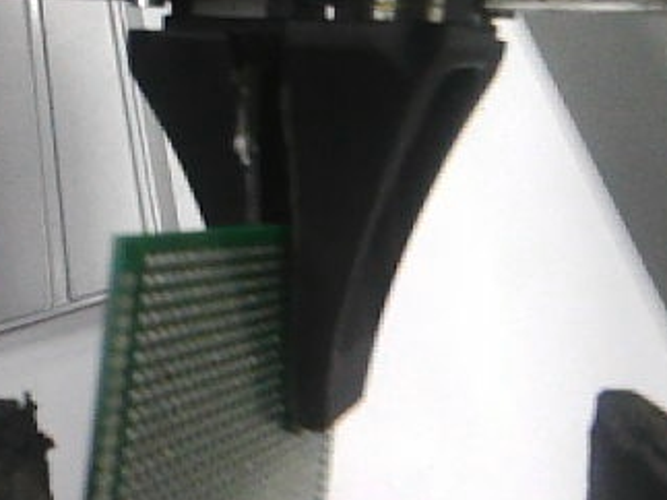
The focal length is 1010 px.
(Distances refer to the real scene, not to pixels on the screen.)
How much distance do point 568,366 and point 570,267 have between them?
4.2 centimetres

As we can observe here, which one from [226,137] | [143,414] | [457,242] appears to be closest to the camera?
[143,414]

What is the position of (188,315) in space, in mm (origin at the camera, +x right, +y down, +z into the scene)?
(-20, 9, 139)

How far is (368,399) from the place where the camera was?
390mm

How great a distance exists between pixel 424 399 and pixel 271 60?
0.827 feet

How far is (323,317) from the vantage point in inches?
6.42

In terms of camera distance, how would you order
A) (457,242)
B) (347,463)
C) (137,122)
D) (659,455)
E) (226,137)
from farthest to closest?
(137,122), (457,242), (347,463), (226,137), (659,455)

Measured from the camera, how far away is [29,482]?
10.4cm

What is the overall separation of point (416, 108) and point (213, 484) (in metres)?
0.064

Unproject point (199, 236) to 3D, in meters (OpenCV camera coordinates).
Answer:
(-0.018, -0.002, 0.138)

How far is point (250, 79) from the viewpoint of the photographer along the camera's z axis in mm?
153

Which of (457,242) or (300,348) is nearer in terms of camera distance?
(300,348)

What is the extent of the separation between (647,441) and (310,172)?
0.231 feet

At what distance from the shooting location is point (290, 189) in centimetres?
15.8

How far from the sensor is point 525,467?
0.367m

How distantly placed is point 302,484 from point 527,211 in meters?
0.256

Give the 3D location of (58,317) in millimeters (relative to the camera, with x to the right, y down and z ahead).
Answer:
(-117, 29, 429)

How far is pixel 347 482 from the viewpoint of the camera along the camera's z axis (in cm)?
37.6

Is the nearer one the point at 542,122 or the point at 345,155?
the point at 345,155

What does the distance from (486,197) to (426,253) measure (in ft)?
0.117

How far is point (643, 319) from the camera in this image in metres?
0.387

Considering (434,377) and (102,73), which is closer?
(434,377)

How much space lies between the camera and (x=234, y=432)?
0.157 meters
